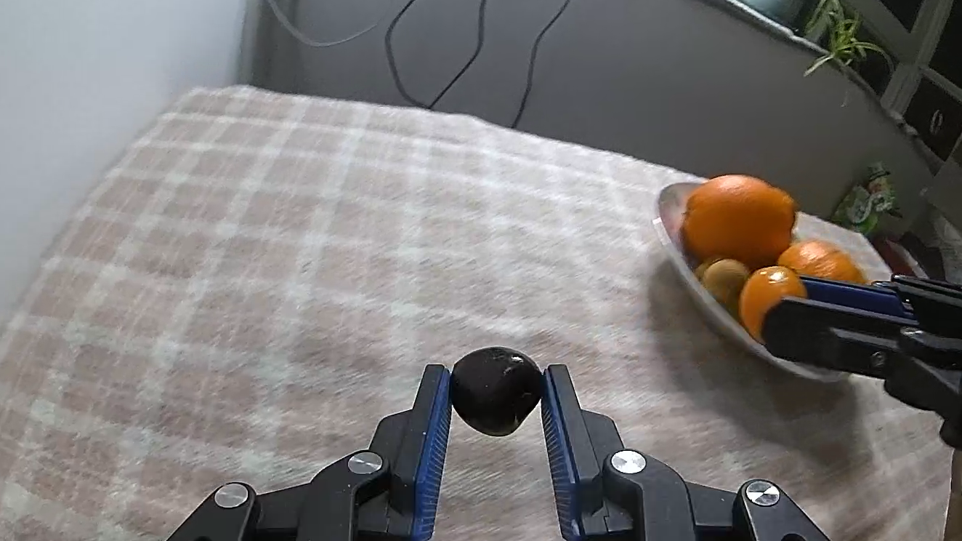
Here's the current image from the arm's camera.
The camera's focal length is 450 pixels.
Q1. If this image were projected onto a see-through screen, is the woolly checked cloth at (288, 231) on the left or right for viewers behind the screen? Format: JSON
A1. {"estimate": "right"}

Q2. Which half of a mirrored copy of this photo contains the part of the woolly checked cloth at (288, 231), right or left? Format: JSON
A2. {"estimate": "right"}

